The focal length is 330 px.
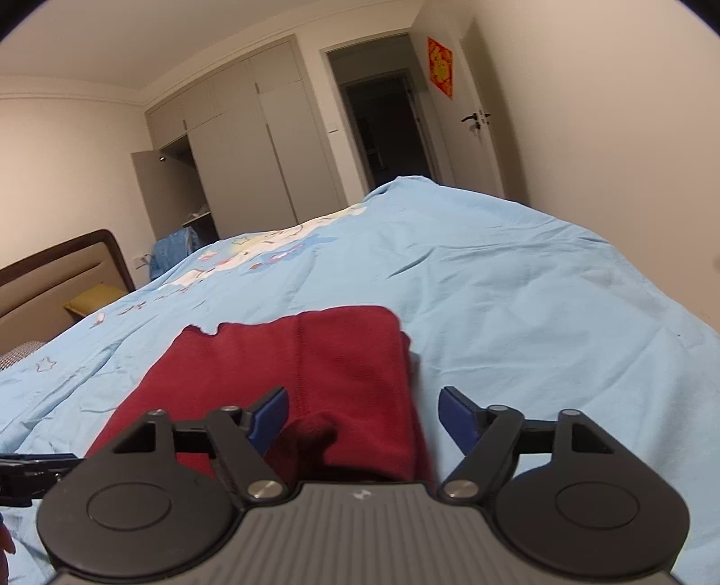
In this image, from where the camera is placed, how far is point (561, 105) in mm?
1389

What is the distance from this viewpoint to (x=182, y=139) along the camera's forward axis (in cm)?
298.4

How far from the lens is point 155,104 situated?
2.74 m

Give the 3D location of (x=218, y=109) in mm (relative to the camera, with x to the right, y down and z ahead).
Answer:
(-1489, -2077, 2747)

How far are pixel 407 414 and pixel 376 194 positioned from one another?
1.62m

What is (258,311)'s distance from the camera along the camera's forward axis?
499 millimetres

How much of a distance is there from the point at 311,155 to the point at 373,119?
1.76 metres

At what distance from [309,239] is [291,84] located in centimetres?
257.6

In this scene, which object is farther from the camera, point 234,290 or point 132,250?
point 132,250

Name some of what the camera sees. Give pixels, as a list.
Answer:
- padded headboard [54,279]

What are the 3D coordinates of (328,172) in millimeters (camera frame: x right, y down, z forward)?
(-331, -1299, 2929)

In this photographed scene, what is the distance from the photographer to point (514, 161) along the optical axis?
2309 mm

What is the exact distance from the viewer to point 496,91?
2.10 m

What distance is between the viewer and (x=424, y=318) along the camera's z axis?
311 millimetres

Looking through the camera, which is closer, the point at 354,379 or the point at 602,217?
the point at 354,379

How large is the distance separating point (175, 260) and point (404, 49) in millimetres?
3580

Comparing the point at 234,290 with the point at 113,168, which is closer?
the point at 234,290

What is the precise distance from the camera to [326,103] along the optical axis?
8.775 ft
